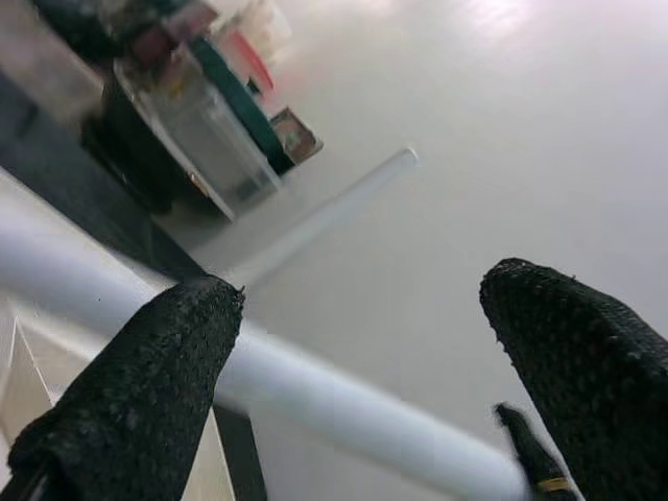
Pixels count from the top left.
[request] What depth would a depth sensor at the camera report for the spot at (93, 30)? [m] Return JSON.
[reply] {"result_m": 1.002}
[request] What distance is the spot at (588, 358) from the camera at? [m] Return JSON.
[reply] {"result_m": 0.068}
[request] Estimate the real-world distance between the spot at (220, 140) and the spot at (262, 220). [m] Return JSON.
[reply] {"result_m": 0.195}
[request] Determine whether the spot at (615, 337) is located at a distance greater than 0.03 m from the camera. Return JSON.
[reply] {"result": true}
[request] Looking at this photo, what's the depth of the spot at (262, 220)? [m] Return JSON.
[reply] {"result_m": 0.966}
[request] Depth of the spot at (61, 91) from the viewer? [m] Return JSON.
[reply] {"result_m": 1.000}
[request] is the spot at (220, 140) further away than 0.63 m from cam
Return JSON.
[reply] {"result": true}
